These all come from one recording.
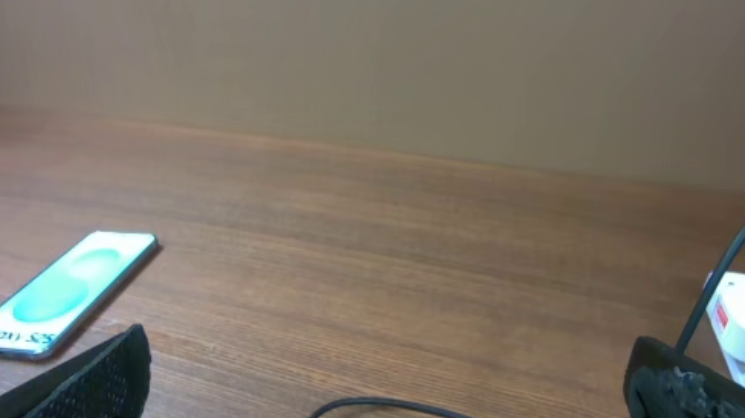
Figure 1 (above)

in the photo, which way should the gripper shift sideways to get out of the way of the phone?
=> Right
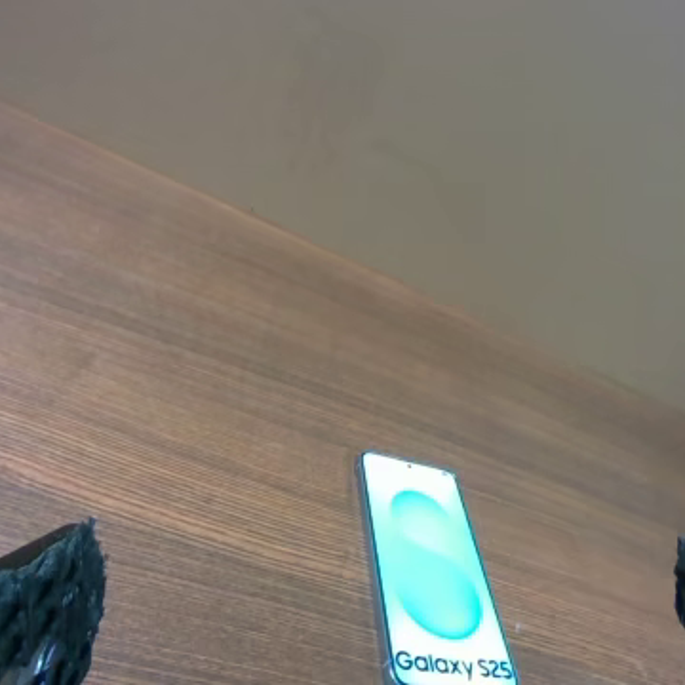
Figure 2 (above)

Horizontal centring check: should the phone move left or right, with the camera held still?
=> Left
